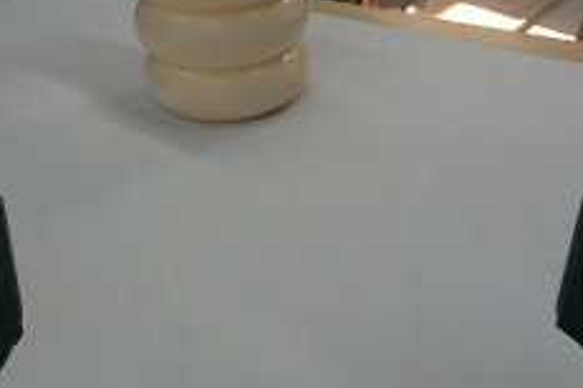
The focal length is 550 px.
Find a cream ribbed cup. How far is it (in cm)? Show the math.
Location: (220, 11)
Edges: (137, 28), (306, 18)
Size in the image = sqrt((306 - 137)^2 + (28 - 18)^2) = 169 px
True size ≈ 9.5 cm
Depth = focal length * true size / size in the image = 550 * 9.5 / 169 = 30.9 cm
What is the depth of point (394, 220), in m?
0.244
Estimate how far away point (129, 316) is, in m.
0.209
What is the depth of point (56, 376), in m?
0.188
